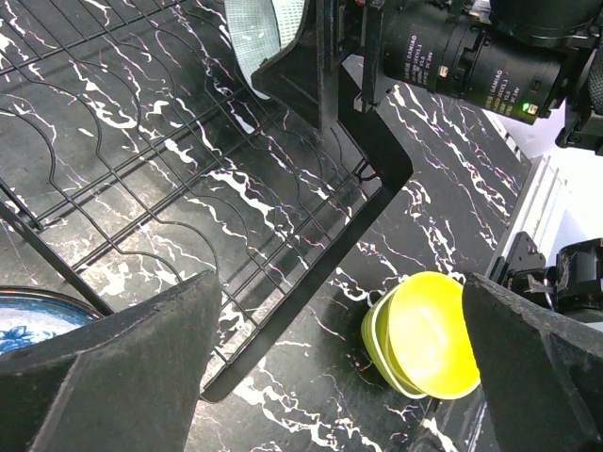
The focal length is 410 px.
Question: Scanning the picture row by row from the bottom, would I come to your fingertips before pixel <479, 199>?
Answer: Yes.

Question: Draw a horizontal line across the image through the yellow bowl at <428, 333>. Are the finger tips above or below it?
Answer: Above.

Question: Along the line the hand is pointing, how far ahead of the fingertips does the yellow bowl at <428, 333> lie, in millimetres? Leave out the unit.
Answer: 101

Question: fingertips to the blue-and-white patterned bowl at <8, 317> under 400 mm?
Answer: Yes.

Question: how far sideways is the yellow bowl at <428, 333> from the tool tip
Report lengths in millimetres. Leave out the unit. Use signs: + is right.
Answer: 85

